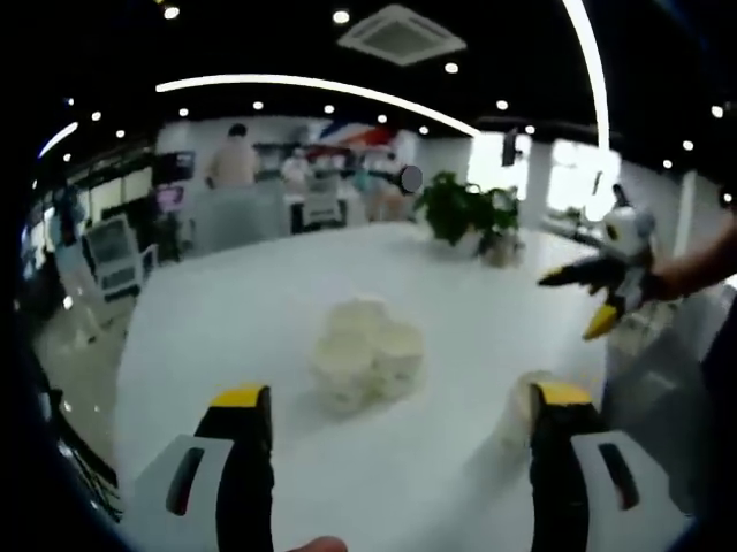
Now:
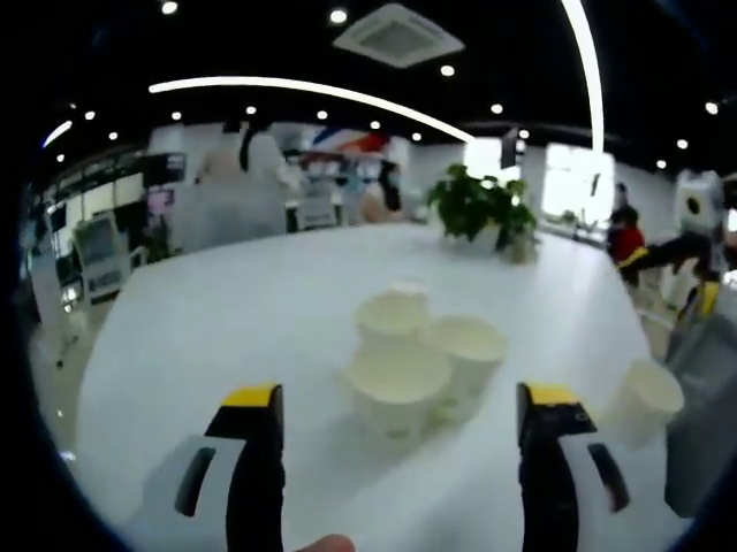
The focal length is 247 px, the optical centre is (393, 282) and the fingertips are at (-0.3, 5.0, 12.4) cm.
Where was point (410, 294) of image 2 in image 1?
[371, 302]
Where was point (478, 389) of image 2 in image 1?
[406, 375]
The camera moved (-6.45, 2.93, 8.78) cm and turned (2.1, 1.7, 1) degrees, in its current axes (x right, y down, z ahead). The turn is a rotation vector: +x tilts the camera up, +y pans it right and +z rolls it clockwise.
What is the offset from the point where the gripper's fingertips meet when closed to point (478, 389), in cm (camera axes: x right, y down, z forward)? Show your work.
Match in image 1: (406, 375)
Lens distortion: too large to triangulate
Estimated depth ≈ 18.8 cm
Right of the camera ≈ 7.3 cm
Down from the camera ≈ 9.1 cm
Offset = (right, down, depth) − fingertips = (7.3, 9.1, 18.8) − (-0.3, 5.0, 12.4) = (7.6, 4.1, 6.4) cm
Would closing now pinch that exact spot? no
